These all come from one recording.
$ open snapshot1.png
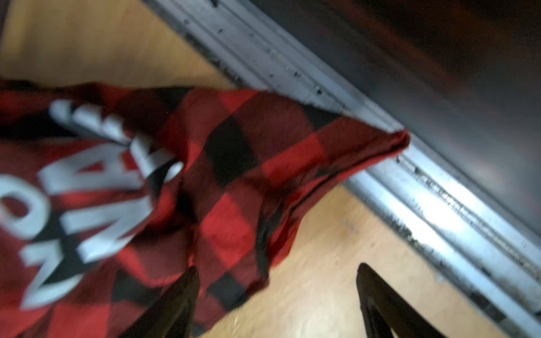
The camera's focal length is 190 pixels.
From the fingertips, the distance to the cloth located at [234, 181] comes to 56 millimetres.
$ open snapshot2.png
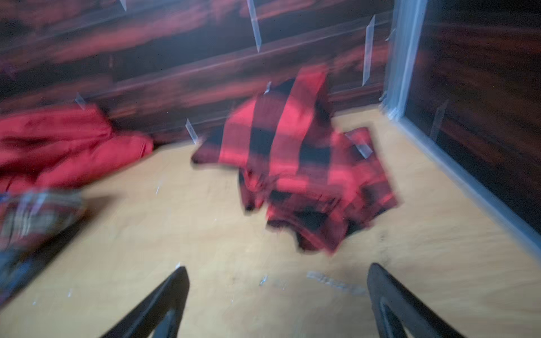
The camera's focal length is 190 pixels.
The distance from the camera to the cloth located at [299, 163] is 216 millimetres.
